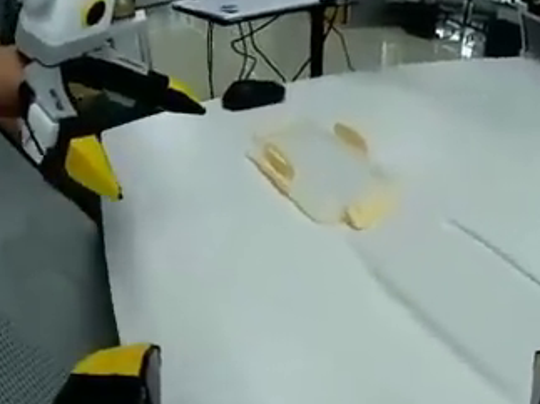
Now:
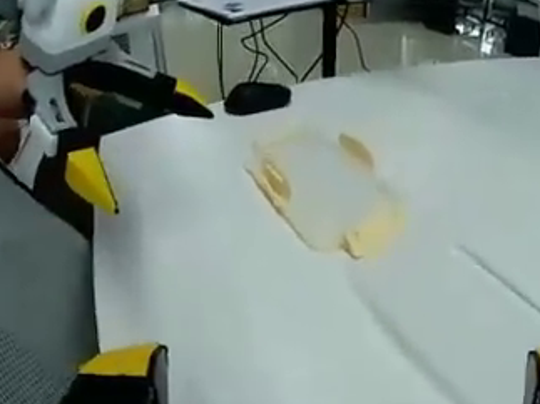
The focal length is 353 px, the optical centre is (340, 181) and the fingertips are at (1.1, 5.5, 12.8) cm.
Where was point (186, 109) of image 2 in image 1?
[178, 106]
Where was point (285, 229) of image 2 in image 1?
[288, 207]
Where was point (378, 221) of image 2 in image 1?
[375, 199]
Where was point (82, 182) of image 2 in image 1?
[85, 169]
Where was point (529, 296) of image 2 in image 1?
[522, 265]
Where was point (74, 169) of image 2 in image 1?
[77, 156]
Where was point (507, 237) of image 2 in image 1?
[496, 214]
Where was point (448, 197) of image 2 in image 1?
[439, 179]
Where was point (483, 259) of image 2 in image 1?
[476, 232]
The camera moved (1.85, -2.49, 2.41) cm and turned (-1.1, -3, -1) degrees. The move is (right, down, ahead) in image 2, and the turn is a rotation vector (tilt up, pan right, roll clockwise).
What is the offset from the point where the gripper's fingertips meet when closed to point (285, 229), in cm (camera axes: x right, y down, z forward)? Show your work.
Match in image 1: (288, 207)
Lens distortion: small
Corrected for the turn = (288, 207) rotated by (1.1, 3, 1) degrees = (306, 199)
Parallax in y = 199 − 229 = -30 px
Pixels from centre = 199 − 181 = 18 px
Depth = (focal length × move down − pixels from centre × move ahead) ÷ parallax = (353 × (-2.49) − 18 × 2.41) ÷ (-30) = (-878.97 − 43.38) ÷ (-30) = -922.35 ÷ (-30) = 30.7 cm
Right of the camera = (x − centre x) × depth ÷ focal length = (285 − 340) × 30.7 ÷ 353 = -4.8 cm
Down from the camera = (y − centre y) × depth ÷ focal length = (229 − 181) × 30.7 ÷ 353 = 4.2 cm
Offset = (right, down, depth) − fingertips = (-4.8, 4.2, 30.7) − (1.1, 5.5, 12.8) = (-5.9, -1.3, 17.9) cm
Would the fingertips close on that exact spot? no
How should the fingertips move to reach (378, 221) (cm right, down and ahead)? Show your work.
Match in image 1: (375, 199)
Lens distortion: small
Corrected for the turn = (375, 199) rotated by (1.1, 3, 1) degrees = (393, 193)
Parallax in y = 193 − 221 = -28 px
Pixels from centre = 193 − 181 = 12 px
Depth = (focal length × move down − pixels from centre × move ahead) ÷ parallax = (353 × (-2.49) − 12 × 2.41) ÷ (-28) = (-878.97 − 28.92) ÷ (-28) = -907.89 ÷ (-28) = 32.4 cm
Right of the camera = (x − centre x) × depth ÷ focal length = (378 − 340) × 32.4 ÷ 353 = 3.5 cm
Down from the camera = (y − centre y) × depth ÷ focal length = (221 − 181) × 32.4 ÷ 353 = 3.7 cm
Offset = (right, down, depth) − fingertips = (3.5, 3.7, 32.4) − (1.1, 5.5, 12.8) = (2.4, -1.8, 19.6) cm
Would the fingertips close on that exact spot? no
